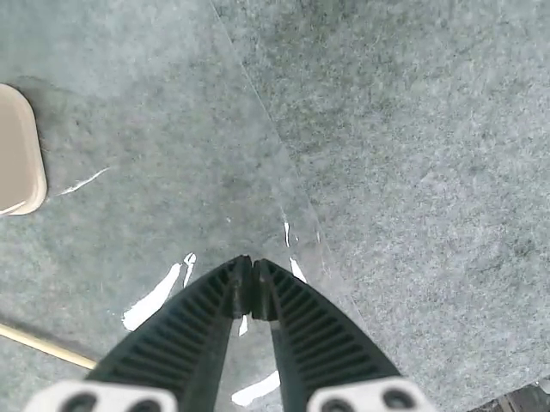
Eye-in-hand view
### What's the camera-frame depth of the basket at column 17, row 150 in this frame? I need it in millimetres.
Approx. 210 millimetres

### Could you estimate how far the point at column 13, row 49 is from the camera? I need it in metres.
Approx. 0.208 metres

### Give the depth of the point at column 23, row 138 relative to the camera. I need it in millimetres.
Approx. 212 millimetres

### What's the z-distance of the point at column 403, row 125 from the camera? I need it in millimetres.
Approx. 227 millimetres

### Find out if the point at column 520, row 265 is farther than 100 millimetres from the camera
Yes

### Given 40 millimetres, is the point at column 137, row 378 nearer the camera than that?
No

